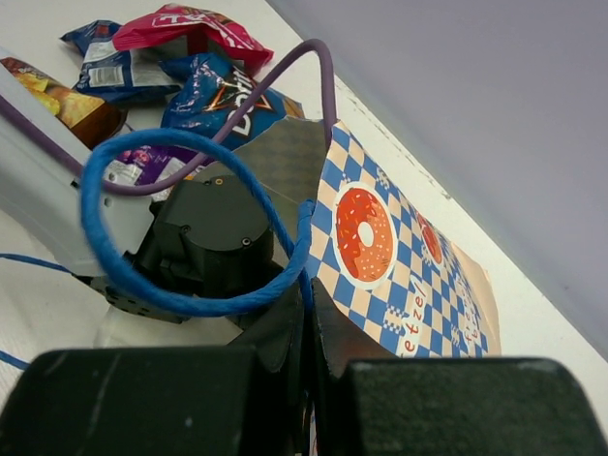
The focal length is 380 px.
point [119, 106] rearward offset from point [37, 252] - 11.0 centimeters.
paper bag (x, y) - [380, 250]
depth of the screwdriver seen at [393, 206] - Not found.
